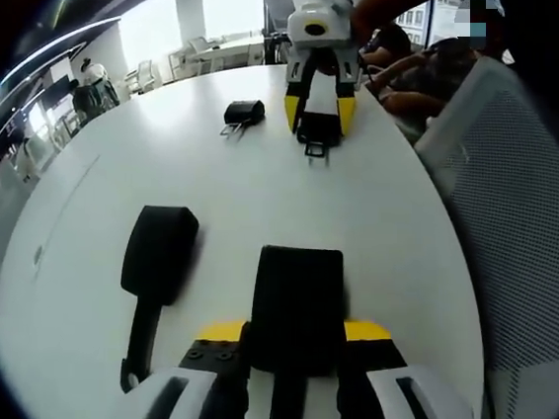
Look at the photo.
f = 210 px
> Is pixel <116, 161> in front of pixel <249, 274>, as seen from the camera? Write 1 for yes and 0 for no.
0
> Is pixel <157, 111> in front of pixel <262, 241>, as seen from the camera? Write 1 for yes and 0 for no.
0
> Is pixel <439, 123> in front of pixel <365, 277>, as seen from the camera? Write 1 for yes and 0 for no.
0
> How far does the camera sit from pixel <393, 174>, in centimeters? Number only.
19.4
